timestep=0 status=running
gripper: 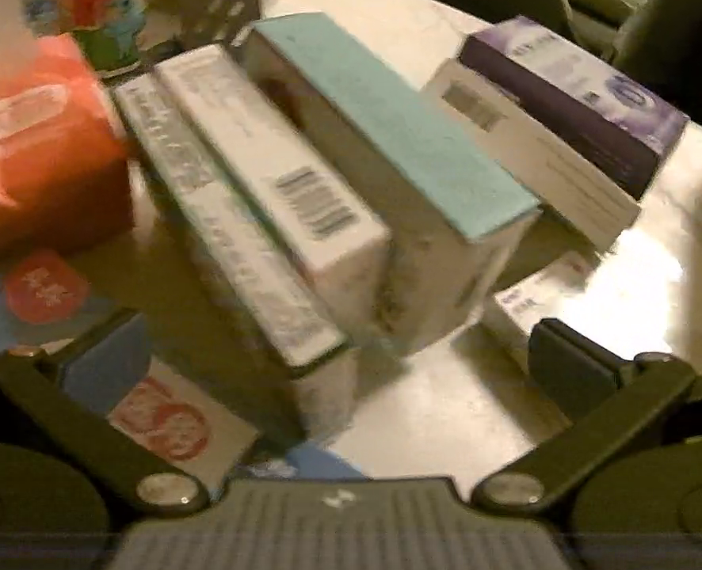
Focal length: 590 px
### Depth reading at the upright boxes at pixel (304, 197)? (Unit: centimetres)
20.1 centimetres

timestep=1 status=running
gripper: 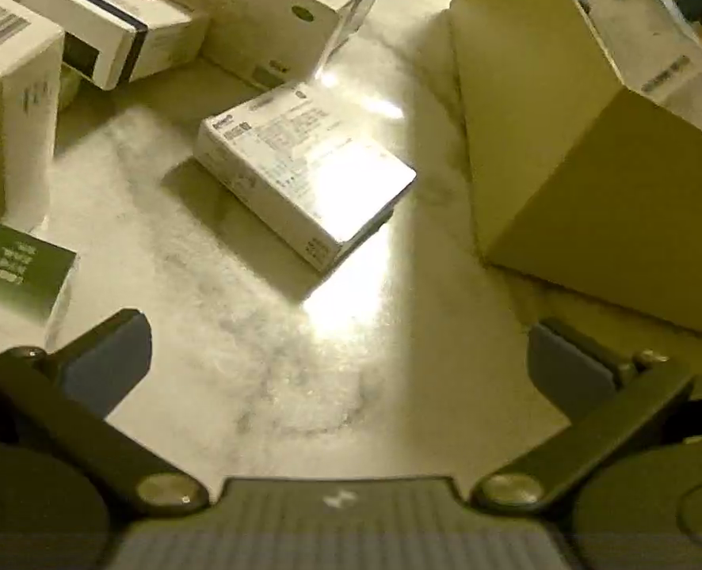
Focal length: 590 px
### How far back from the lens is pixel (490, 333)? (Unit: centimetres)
26.5 centimetres

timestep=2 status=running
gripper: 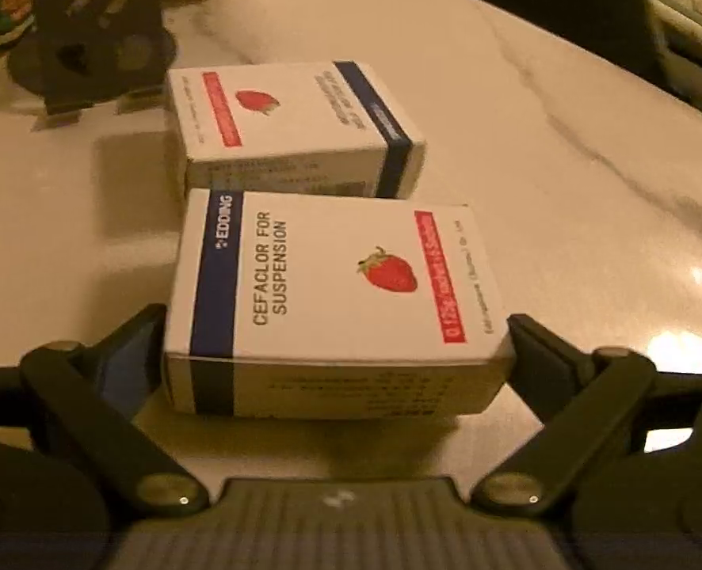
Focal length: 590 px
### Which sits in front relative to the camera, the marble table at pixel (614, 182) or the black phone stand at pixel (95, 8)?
The black phone stand

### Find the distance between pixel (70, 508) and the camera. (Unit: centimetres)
6.0 centimetres

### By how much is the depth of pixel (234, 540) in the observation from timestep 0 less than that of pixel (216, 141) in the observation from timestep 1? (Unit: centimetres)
17.6 centimetres

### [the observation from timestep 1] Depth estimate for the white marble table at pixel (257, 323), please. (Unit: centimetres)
21.8 centimetres

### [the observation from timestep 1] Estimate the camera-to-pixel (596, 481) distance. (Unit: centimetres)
6.4 centimetres

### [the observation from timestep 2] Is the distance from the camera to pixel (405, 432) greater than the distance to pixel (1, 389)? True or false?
True

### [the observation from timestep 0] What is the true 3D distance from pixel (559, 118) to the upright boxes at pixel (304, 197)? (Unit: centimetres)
20.5 centimetres

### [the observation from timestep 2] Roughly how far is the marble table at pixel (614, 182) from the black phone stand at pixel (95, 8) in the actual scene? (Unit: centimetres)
25.1 centimetres

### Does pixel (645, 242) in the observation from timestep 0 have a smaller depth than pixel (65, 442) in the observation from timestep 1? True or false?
False

